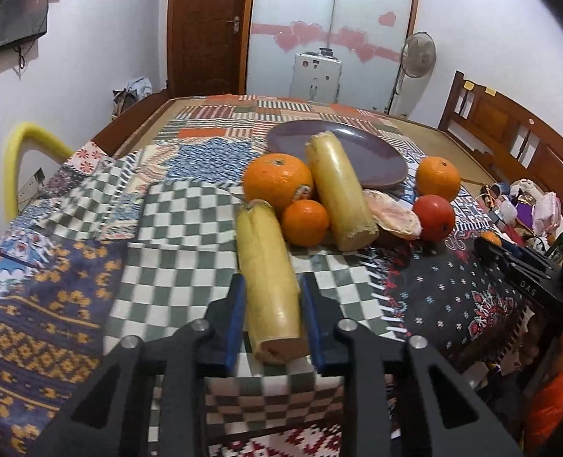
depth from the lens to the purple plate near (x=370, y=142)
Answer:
33.8 centimetres
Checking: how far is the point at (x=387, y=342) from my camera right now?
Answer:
6.9 centimetres
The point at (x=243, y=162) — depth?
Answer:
28.6 centimetres
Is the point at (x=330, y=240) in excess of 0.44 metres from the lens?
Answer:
nope
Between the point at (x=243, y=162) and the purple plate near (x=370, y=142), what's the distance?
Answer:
20.3 centimetres
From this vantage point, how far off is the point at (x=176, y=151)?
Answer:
29.9 centimetres
